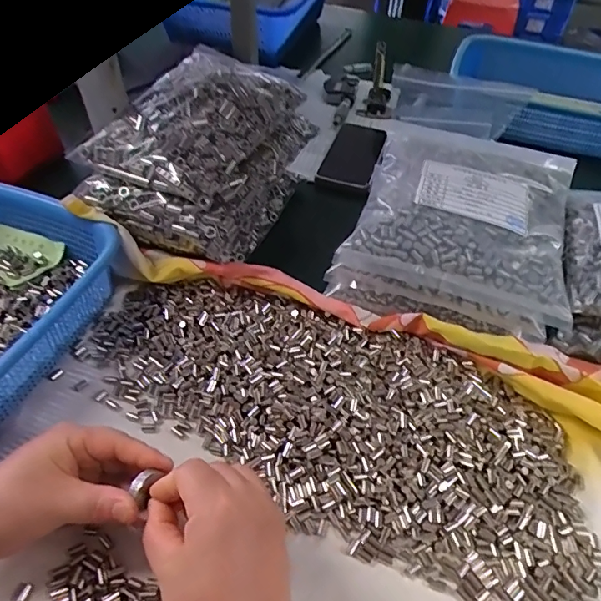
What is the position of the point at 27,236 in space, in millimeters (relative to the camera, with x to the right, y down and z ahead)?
(-271, -63, 472)

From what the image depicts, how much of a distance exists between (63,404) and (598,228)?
48.2 cm

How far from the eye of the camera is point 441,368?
41.1 centimetres

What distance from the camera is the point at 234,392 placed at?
39.3 centimetres

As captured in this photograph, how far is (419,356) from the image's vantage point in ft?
1.38

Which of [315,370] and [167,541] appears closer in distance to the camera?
[167,541]

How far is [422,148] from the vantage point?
1.564 ft

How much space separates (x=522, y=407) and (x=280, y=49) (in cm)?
69.4

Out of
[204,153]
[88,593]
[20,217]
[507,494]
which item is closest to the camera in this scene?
[88,593]

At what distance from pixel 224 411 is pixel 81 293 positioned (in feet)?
0.50

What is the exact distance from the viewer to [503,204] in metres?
0.42

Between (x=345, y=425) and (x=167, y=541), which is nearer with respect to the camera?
(x=167, y=541)

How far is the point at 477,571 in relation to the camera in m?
0.32

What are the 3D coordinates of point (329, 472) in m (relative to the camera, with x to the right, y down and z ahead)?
(0.021, 0.127, 0.351)

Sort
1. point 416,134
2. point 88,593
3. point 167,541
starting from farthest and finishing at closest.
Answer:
1. point 416,134
2. point 88,593
3. point 167,541

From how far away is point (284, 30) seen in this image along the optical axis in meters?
0.80

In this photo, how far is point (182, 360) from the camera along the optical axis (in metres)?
0.41

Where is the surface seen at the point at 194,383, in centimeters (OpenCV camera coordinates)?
(-9.1, 7.1, 40.7)

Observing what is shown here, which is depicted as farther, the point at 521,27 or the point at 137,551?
the point at 521,27

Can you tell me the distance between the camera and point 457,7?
83.57 inches

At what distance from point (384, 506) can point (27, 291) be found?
35.6 cm

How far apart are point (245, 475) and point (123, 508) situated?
0.240ft

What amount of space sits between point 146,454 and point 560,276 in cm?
34.6
